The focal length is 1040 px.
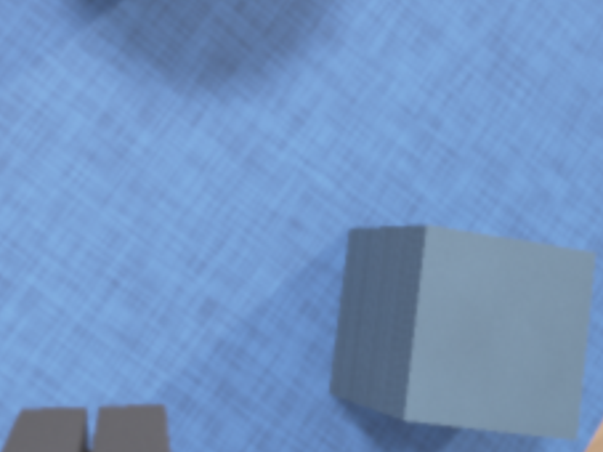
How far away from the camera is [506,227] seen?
33.1 centimetres

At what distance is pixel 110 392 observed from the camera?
286 mm

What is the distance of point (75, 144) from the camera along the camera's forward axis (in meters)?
0.284

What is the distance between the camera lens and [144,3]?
0.957 feet

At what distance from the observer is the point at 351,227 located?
313 millimetres

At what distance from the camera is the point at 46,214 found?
281 mm

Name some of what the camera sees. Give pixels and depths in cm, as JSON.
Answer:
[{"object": "cube", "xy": [463, 328], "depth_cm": 27.0}]

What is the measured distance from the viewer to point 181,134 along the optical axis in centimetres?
29.5

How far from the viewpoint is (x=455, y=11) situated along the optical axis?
32.7 cm
